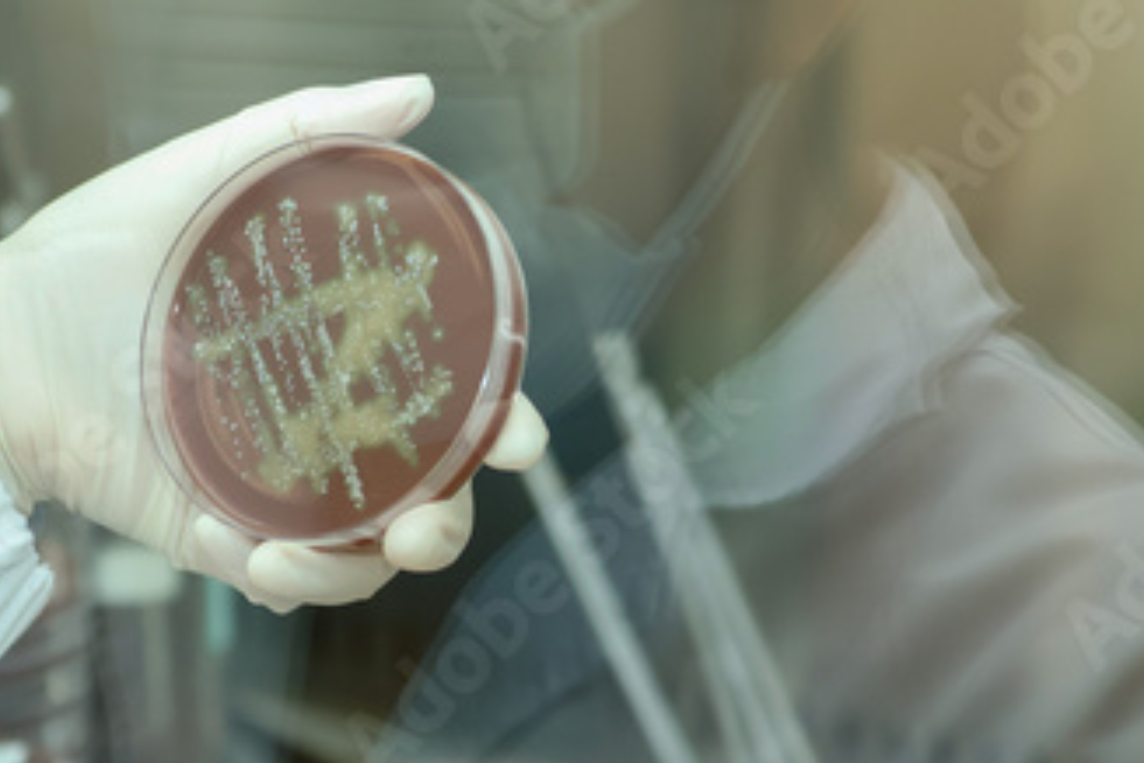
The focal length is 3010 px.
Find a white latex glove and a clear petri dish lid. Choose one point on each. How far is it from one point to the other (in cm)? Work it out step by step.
White latex glove: at (85, 358), depth ≈ 67.6 cm
Clear petri dish lid: at (334, 341), depth ≈ 64.1 cm
Offset across the image ≈ 5.9 cm
Depth offset = 67.6 − 64.1 = 3.5 cm
Straight-line distance = √(offset across the image² + depth offset²) = √(5.9² + 3.5²) = 6.9 cm
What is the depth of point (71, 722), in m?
0.94
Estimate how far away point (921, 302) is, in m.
0.77
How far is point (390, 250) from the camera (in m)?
0.64
